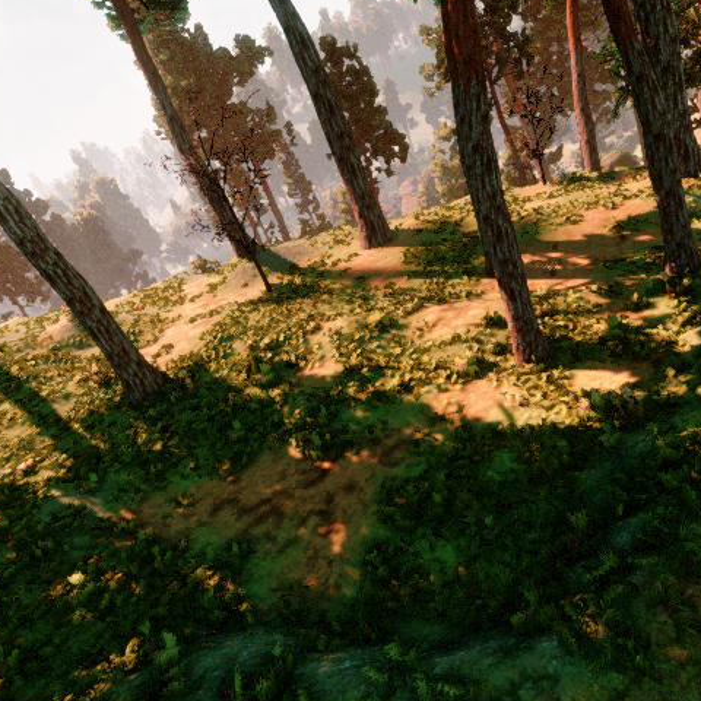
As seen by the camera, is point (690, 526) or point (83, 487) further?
point (83, 487)

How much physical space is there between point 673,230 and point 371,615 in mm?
11307

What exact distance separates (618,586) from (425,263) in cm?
1380

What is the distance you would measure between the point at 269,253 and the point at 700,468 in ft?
63.4

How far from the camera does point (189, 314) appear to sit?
1913 centimetres

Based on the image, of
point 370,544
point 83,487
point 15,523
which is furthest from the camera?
point 83,487

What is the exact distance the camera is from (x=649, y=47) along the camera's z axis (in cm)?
1491

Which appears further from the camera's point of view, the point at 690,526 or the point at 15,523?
the point at 15,523

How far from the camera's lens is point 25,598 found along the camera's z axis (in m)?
8.84

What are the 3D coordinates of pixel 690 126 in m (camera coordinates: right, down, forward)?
(12.43, -8.21, 15.84)

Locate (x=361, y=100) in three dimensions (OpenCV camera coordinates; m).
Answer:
(1.11, -24.27, 43.47)

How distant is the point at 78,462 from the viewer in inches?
499

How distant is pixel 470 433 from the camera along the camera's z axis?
9.58m

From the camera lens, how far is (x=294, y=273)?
2032 cm

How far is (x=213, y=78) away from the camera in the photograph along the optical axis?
169ft

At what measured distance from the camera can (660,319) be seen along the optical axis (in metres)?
10.4

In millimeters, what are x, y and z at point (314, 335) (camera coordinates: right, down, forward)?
(-1065, -518, 14448)

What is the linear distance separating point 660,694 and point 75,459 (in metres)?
13.1

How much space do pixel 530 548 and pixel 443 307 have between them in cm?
784

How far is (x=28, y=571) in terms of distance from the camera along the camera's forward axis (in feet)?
31.3

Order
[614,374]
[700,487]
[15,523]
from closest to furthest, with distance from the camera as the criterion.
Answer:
1. [700,487]
2. [614,374]
3. [15,523]

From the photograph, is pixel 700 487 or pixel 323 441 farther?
pixel 323 441

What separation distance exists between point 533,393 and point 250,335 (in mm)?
8972
